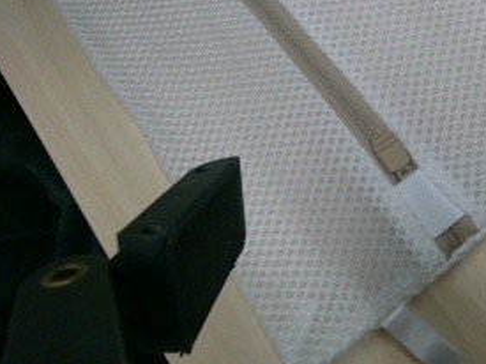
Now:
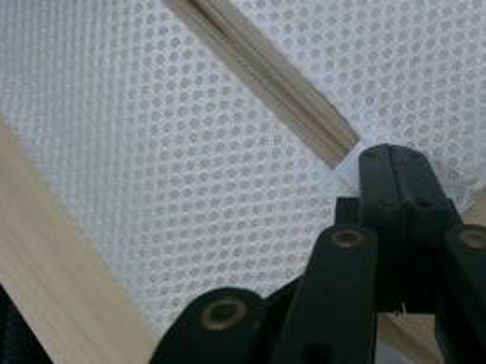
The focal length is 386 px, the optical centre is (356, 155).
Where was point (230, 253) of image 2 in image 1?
[303, 244]
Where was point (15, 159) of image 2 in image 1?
[127, 152]
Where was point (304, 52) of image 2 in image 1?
[376, 97]
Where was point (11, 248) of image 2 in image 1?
[117, 222]
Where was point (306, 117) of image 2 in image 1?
[373, 146]
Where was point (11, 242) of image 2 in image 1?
[117, 218]
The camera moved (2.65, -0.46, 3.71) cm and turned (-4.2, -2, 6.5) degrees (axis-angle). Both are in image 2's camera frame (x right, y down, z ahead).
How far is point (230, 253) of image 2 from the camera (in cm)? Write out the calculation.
Same point in image 1: (303, 244)
Lens distortion: small
Without the rotation = (303, 244) rotated by (4.2, 2, -6.5) degrees = (326, 219)
Shift in x = 326 - 230 = 96 px
Pixels from centre = 326 - 356 = -30 px
Depth = (focal length * move right - pixels from centre * move ahead) / shift = (386 * 2.65 - (-30) * 3.71) / 96 = (1022.9 - (-111.3)) / 96 = 1134.2 / 96 = 11.8 cm
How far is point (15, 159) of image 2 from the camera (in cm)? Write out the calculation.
Same point in image 1: (127, 152)
Lens distortion: small
Without the rotation = (127, 152) rotated by (4.2, 2, -6.5) degrees = (144, 149)
Shift in x = 144 - 15 = 129 px
Pixels from centre = 144 - 356 = -212 px
Depth = (focal length * move right - pixels from centre * move ahead) / shift = (386 * 2.65 - (-212) * 3.71) / 129 = (1022.9 - (-786.52)) / 129 = 1809.42 / 129 = 14.0 cm
